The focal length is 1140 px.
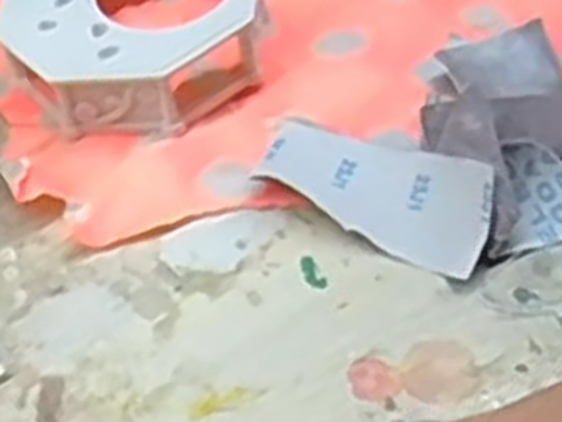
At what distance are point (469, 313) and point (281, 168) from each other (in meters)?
0.099

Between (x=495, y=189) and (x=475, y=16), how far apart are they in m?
0.114

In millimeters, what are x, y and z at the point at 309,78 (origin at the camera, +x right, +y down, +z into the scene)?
(12, -59, 505)

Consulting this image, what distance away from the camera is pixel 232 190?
46.8 cm

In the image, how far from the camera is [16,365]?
0.419 metres

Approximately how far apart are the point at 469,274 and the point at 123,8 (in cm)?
22.1

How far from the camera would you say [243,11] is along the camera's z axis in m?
0.489

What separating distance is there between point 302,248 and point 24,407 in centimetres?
12.3

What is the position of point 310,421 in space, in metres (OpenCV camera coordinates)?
(0.010, 0.073, 0.402)

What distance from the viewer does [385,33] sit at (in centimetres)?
51.7

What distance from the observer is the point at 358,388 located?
410mm

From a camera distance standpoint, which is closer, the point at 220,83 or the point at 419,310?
the point at 419,310

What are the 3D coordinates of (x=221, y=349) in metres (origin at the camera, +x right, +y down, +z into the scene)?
(-0.022, 0.051, 0.422)

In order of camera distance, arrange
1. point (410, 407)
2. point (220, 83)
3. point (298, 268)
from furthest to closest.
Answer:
point (220, 83) > point (298, 268) > point (410, 407)

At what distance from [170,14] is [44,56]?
0.277 feet

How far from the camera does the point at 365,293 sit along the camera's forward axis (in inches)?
17.18

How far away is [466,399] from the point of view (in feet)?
1.321

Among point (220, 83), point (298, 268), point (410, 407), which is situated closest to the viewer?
point (410, 407)

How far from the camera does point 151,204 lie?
1.520 feet

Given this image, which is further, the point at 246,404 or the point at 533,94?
the point at 533,94

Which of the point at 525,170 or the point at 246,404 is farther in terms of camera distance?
the point at 525,170

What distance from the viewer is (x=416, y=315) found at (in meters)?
0.428

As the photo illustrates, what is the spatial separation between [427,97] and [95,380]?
0.179 meters
